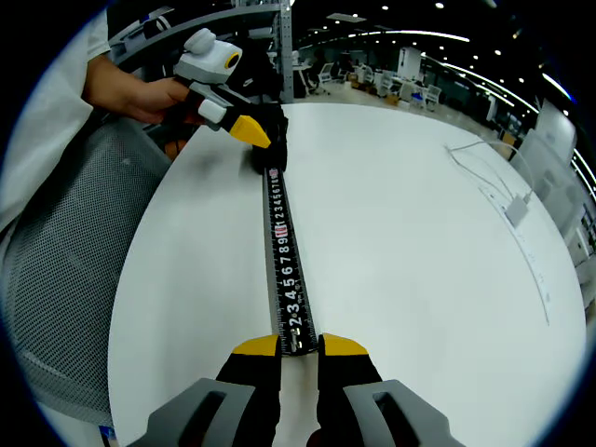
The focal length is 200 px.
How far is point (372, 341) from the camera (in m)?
0.125
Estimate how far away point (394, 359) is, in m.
0.114
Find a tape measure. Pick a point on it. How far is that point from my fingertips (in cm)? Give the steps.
Where the fingertips would meet: pixel (306, 326), depth ≈ 12.5 cm
Tape measure: pixel (284, 269), depth ≈ 15.7 cm
Ahead = object depth − fingertip depth = 15.7 − 12.5 = 3.2 cm
Right of the fingertips ≈ -1.7 cm
Down from the fingertips ≈ -3.5 cm
Total distance = √(ahead² + right² + down²) = √(3.2² + (-1.7)² + (-3.5)²) = 5.0 cm
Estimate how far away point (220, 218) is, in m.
0.208
